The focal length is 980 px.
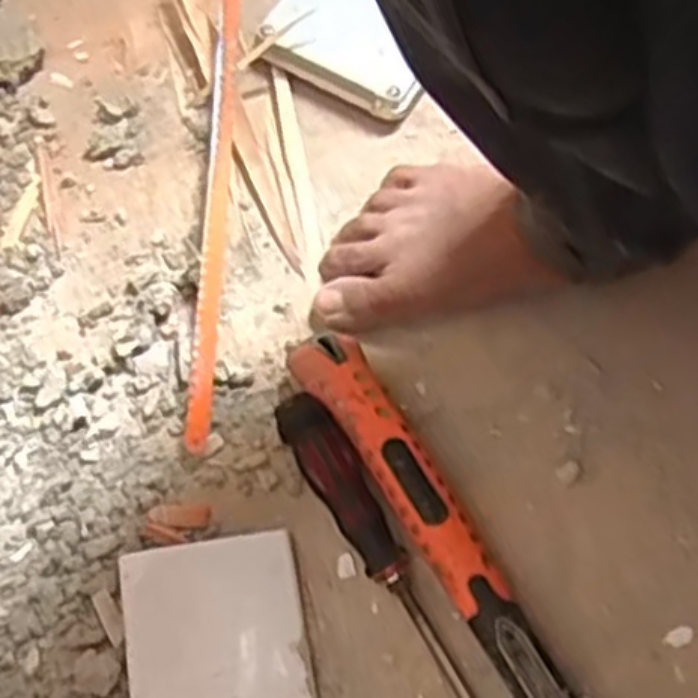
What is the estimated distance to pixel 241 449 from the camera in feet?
1.675

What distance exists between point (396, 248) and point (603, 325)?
0.407 ft

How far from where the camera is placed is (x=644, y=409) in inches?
20.91

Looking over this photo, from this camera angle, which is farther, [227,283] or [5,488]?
[227,283]

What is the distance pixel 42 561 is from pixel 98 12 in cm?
35.7

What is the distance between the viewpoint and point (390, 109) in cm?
59.0

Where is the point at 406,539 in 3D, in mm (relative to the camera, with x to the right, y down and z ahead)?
(28, 93, 479)

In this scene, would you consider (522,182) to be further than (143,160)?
No

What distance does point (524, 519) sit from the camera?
0.497 metres

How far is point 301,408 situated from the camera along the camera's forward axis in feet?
1.629

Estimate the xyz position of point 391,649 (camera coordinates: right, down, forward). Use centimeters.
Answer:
(2.0, 14.5, 47.0)

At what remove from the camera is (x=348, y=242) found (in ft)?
1.787

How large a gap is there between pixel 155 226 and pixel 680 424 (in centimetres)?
31.2

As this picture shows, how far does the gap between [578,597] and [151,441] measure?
231mm

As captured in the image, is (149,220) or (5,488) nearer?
(5,488)

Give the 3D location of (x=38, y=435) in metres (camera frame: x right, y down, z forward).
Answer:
(-0.163, 0.045, 0.507)

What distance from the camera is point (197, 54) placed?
0.599 meters

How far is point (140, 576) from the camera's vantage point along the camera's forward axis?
1.523ft

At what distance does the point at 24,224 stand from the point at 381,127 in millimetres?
218

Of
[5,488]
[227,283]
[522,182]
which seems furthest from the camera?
[227,283]

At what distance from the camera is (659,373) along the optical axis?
54.3 centimetres

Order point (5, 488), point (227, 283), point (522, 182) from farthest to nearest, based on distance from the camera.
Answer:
point (227, 283)
point (5, 488)
point (522, 182)

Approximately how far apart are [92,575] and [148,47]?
33.4cm
